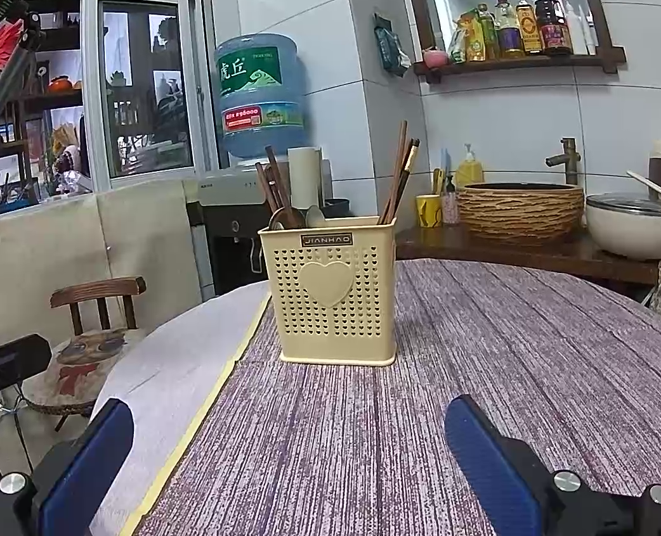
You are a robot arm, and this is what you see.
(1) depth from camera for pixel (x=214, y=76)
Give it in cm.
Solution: Approximately 121.5 cm
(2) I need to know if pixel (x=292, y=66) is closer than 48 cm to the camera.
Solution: No
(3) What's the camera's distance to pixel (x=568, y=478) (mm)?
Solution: Approximately 66 mm
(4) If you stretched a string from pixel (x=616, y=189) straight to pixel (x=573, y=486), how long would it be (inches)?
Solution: Approximately 52.0 in
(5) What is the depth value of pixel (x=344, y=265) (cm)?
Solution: Approximately 39.2 cm
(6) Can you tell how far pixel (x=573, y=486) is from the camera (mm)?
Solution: Approximately 63 mm
